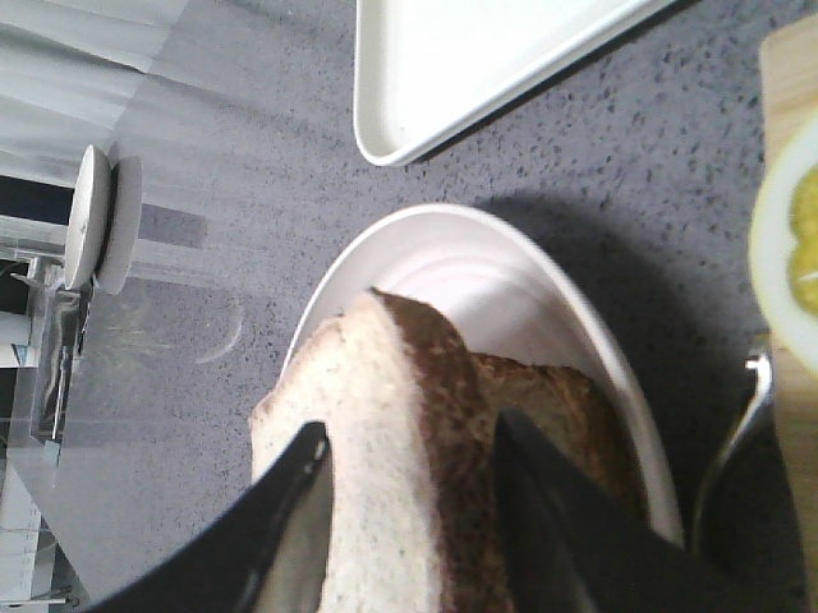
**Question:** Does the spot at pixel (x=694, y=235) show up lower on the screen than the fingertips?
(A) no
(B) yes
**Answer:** A

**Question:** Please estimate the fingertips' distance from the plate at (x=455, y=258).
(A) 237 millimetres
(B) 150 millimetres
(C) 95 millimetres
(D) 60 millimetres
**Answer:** C

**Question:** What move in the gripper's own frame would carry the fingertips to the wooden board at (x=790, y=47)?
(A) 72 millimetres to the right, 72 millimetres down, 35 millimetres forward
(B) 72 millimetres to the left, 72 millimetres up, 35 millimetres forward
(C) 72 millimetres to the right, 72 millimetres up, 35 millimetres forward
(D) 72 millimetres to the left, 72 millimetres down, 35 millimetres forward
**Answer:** C

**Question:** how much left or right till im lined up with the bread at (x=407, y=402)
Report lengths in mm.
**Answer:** 3 millimetres to the left

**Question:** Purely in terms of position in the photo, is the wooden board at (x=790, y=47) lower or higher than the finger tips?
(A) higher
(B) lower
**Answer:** A

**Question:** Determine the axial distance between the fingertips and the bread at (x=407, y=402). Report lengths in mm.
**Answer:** 22 millimetres

